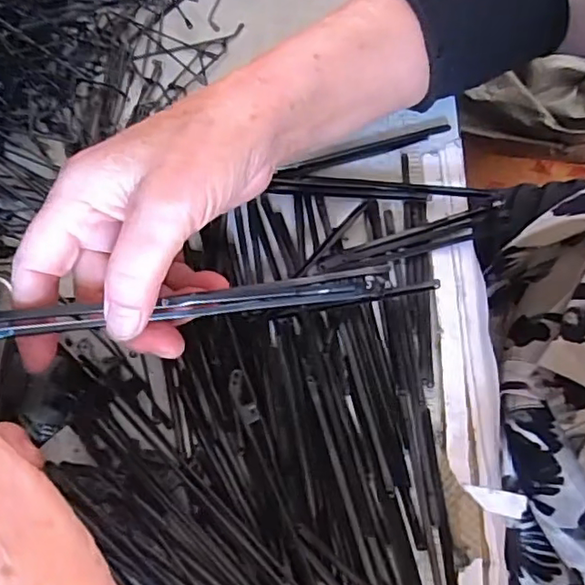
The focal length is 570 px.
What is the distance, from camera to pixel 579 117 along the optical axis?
577mm

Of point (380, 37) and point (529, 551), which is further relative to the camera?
point (529, 551)

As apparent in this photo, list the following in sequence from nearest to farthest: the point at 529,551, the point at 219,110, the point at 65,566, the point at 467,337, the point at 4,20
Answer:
1. the point at 65,566
2. the point at 219,110
3. the point at 467,337
4. the point at 4,20
5. the point at 529,551

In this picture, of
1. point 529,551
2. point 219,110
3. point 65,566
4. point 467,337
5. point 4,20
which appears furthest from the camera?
point 529,551

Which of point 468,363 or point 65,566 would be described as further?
point 468,363

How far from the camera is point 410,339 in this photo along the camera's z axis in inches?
10.71

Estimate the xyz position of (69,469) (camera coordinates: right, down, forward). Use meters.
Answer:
(-0.097, 0.076, 0.257)

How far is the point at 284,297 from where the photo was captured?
0.243m

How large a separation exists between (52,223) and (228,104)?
3.24 inches

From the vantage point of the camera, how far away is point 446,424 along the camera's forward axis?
0.254 metres

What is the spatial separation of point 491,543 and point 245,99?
203 mm

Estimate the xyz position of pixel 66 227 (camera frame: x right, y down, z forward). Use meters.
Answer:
(-0.088, -0.026, 0.224)

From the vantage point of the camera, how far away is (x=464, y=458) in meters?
0.245

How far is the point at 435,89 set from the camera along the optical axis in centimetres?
29.0

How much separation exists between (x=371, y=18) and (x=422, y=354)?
0.512 ft

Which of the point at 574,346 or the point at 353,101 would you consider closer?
the point at 353,101

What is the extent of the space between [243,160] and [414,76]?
0.351 feet

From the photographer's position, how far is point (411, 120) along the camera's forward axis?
314mm

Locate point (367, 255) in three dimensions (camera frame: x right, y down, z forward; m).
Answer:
(0.037, -0.020, 0.283)

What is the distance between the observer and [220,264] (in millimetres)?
287

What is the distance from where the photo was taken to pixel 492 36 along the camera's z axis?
27.8 centimetres

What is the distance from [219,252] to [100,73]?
0.144 meters
